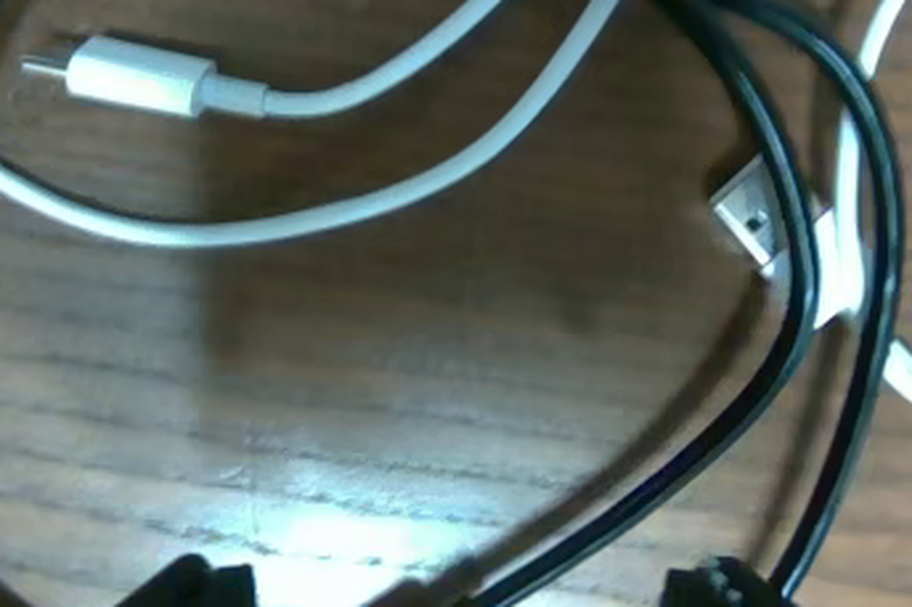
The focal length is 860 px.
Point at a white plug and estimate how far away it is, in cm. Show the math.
Pixel: (115, 72)
Opposite edges: (34, 55), (262, 101)
Size in pixels = √((262 − 34)² + (101 − 55)²) = 233 px
Actual size ≈ 3.2 cm
Depth = focal length × actual size ÷ size in pixels = 860 × 3.2 ÷ 233 = 11.8 cm
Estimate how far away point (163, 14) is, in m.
0.118
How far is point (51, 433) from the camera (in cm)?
12.6
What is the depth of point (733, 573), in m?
0.087
